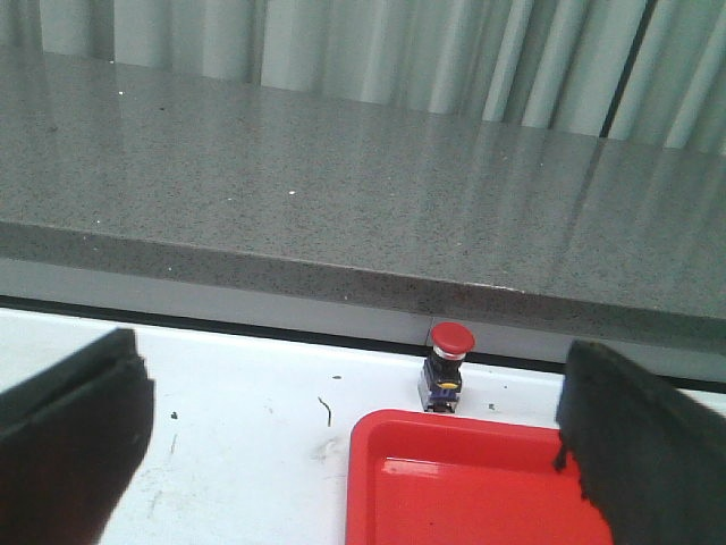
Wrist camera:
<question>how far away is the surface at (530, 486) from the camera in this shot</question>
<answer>Close to 44.7cm.</answer>
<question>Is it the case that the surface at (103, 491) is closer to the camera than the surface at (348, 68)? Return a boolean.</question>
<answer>true</answer>
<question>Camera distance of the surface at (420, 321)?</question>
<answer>Its depth is about 55.6cm.</answer>
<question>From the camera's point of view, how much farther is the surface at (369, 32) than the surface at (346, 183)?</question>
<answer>34.7cm, approximately.</answer>
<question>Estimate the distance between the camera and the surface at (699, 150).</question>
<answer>The camera is 116.8cm from the surface at (699, 150).</answer>
